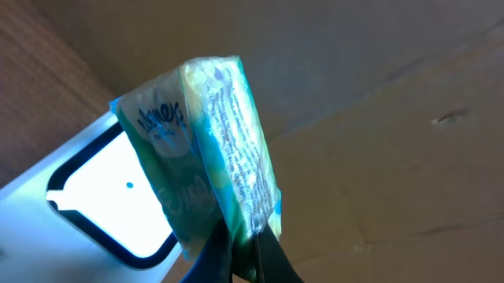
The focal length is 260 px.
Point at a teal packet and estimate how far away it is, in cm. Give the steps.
Location: (187, 117)
Endpoints: (169, 72), (252, 236)
Size in pixels = sqrt((252 - 169)^2 + (236 - 72)^2) = 184 px
Physical size ≈ 5.4 cm
Depth = focal length * physical size / size in pixels = 260 * 5.4 / 184 = 7.6 cm
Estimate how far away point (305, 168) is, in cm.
23.7
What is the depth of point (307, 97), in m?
0.20
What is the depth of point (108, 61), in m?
0.25
